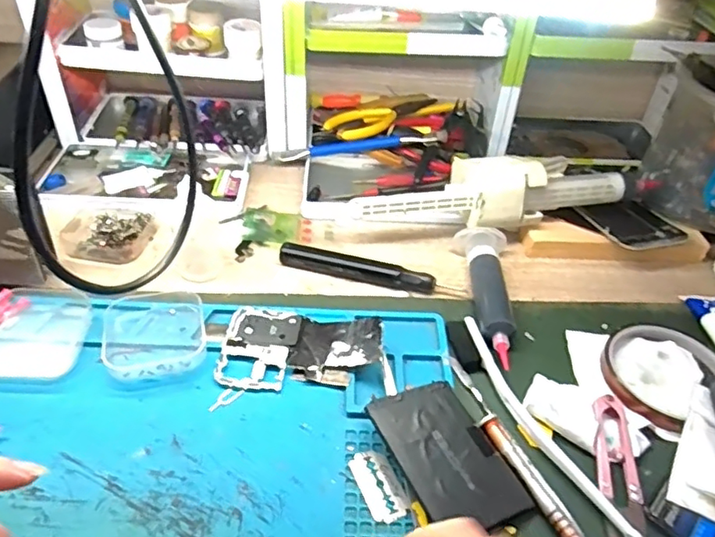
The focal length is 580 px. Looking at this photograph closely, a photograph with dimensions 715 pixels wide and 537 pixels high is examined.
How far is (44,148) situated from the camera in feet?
1.838

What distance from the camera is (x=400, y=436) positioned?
327mm

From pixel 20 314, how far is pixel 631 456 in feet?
1.335

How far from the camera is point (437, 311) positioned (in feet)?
1.410

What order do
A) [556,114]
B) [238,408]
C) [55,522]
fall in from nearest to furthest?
1. [55,522]
2. [238,408]
3. [556,114]

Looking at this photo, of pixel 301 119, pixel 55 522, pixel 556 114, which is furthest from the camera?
pixel 556 114

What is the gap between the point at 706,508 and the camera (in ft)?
1.045

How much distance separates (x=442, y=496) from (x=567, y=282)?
23.5cm

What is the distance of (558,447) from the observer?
1.147 feet

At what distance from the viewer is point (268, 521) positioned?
305 millimetres

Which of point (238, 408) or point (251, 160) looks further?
point (251, 160)

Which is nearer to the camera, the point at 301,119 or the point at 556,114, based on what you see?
the point at 301,119

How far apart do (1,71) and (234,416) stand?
0.396m

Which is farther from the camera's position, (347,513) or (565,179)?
(565,179)

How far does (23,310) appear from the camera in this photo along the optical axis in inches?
15.70

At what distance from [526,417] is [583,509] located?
61 mm

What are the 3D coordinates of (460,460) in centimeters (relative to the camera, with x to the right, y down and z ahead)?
(5.8, 10.9, 32.6)

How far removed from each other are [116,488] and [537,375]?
26.9 centimetres

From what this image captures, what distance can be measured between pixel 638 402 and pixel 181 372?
298 millimetres

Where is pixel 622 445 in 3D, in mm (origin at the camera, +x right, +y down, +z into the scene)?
(161, 108, 350)

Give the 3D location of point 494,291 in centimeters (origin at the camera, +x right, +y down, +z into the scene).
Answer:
(10.3, 1.7, 43.2)

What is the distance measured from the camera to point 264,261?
47.3 centimetres

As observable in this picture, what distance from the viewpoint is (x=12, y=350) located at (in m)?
0.378
